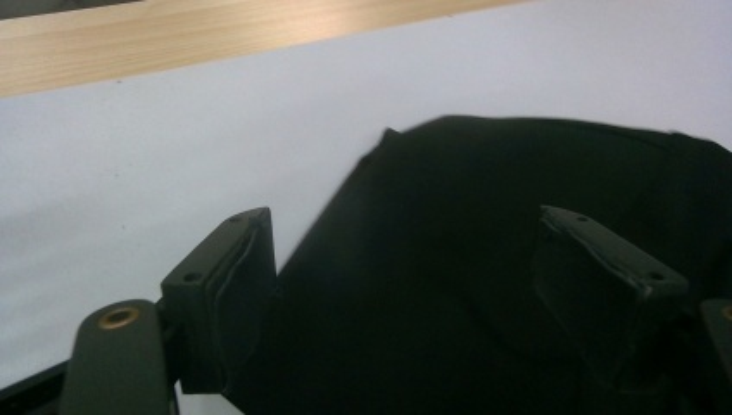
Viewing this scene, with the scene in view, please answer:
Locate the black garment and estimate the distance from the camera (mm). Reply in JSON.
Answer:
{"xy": [484, 286], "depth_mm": 158}

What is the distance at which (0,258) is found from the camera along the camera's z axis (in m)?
0.146

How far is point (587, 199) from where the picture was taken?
0.602 ft

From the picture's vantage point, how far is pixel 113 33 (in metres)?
0.237

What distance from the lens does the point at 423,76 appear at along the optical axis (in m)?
0.213

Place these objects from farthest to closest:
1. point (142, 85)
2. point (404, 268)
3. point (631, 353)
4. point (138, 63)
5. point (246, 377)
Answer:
point (138, 63)
point (142, 85)
point (404, 268)
point (246, 377)
point (631, 353)

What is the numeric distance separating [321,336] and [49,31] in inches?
10.22

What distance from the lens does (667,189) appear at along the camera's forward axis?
0.190 meters

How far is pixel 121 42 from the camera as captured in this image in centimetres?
23.4

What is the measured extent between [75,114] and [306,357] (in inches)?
6.39

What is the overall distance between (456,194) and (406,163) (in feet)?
0.093

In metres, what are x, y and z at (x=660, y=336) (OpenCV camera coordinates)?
(0.052, 0.023, 0.065)

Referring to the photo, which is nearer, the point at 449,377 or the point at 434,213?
the point at 449,377

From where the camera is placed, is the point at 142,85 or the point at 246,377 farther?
the point at 142,85

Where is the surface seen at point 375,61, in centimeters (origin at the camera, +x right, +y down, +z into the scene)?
(0.5, -8.4, 21.6)

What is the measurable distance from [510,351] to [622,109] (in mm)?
161

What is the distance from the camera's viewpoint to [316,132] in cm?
18.8

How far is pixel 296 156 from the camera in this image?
0.180 m
